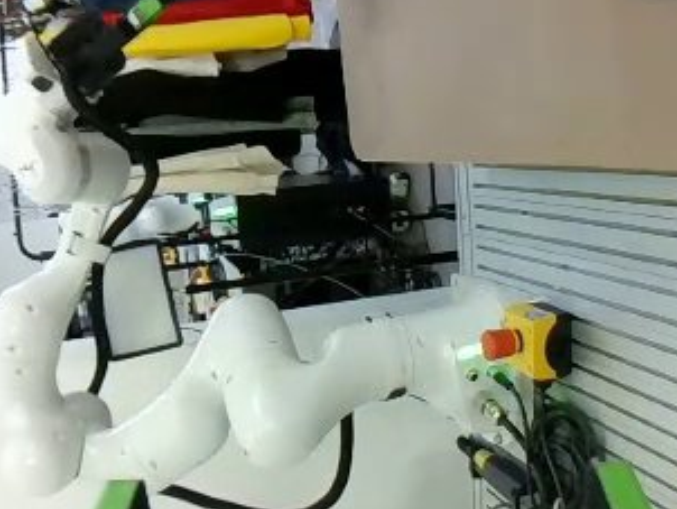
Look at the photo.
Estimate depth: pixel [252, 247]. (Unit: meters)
3.436 meters

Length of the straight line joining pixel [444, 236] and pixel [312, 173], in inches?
32.2 inches

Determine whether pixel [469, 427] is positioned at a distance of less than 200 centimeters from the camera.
yes

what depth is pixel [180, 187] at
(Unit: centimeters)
226.8 centimeters

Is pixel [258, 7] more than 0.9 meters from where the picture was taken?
yes

